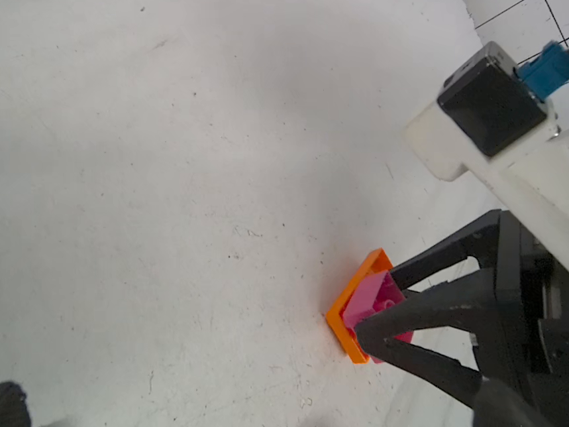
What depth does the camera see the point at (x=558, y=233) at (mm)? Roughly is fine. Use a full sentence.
The distance between the lens and the point at (x=558, y=233) is 182mm.

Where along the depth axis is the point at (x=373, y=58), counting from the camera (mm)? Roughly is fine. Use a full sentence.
The point at (x=373, y=58) sits 414mm from the camera.

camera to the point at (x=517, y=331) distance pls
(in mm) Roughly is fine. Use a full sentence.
The range from the camera to the point at (x=517, y=331) is 188mm.

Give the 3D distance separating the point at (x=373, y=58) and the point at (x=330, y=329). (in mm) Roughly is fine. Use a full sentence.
The 3D distance between the point at (x=373, y=58) and the point at (x=330, y=329) comes to 250mm.

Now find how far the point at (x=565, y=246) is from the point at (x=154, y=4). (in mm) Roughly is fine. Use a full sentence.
Between the point at (x=154, y=4) and the point at (x=565, y=246), the distance is 225mm.

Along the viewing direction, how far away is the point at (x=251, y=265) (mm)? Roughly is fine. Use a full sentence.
The z-distance from the camera to the point at (x=251, y=265) is 242mm.

